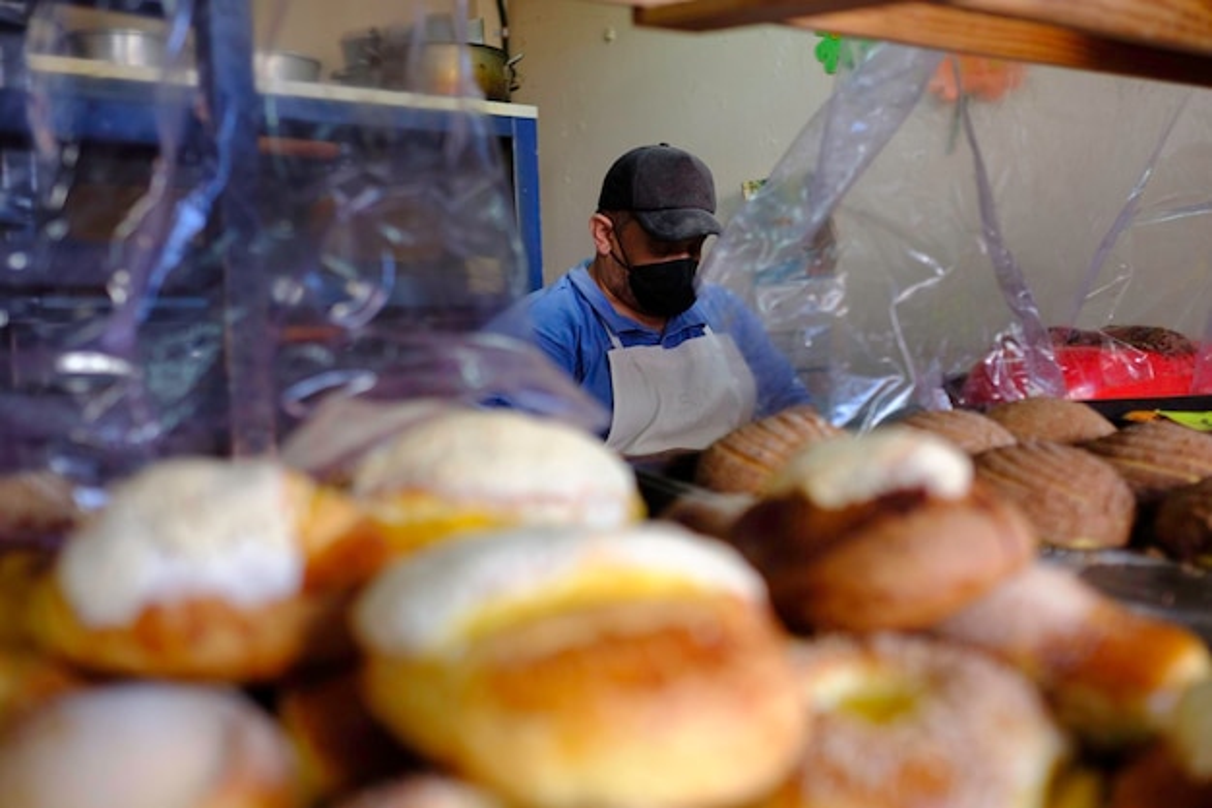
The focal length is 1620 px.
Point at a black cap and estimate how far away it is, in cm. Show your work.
Location: (663, 192)
Opposite edges: (608, 171), (721, 227)
Size in the image = sqrt((721 - 608)**2 + (227 - 171)**2) = 126 px
Real size ~ 23.0 cm
Distance from the camera = focal length * real size / size in the image = 1620 * 23.0 / 126 = 295.7 cm
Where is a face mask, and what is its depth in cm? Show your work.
Location: (663, 285)
Opposite edges: (610, 256), (696, 293)
Size in the image = sqrt((696 - 610)**2 + (293 - 256)**2) = 94 px
Real size ~ 16.9 cm
Distance from the camera = focal length * real size / size in the image = 1620 * 16.9 / 94 = 291.3 cm
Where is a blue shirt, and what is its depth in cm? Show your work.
Location: (593, 320)
Opposite edges: (500, 316), (794, 371)
Size in the image = sqrt((794 - 500)**2 + (371 - 316)**2) = 299 px
Real size ~ 56.2 cm
Distance from the camera = focal length * real size / size in the image = 1620 * 56.2 / 299 = 304.5 cm
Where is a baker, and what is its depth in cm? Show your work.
Location: (657, 314)
Opposite edges: (610, 167), (696, 450)
Size in the image = sqrt((696 - 610)**2 + (450 - 167)**2) = 296 px
Real size ~ 54.1 cm
Distance from the camera = focal length * real size / size in the image = 1620 * 54.1 / 296 = 296.1 cm
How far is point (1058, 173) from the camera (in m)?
2.666
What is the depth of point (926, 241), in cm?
239.7
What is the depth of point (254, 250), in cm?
169.4
